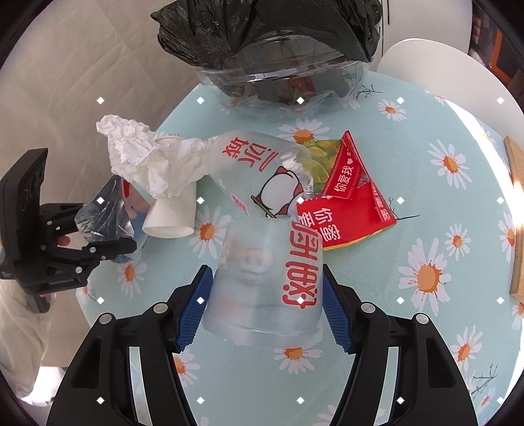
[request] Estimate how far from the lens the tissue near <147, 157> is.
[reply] 131 mm.
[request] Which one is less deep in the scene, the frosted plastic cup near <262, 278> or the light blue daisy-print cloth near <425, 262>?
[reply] The frosted plastic cup.
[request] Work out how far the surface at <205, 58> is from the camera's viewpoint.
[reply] 139 mm.
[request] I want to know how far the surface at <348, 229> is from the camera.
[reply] 151 mm.
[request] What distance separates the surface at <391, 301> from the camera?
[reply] 131 mm.
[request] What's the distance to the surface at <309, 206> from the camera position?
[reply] 167 mm.
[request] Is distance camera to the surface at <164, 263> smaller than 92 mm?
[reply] No.
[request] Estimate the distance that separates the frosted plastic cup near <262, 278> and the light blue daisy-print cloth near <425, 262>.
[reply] 153 mm.
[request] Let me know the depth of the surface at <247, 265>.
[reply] 88 mm.
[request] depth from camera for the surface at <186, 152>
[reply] 159 mm.
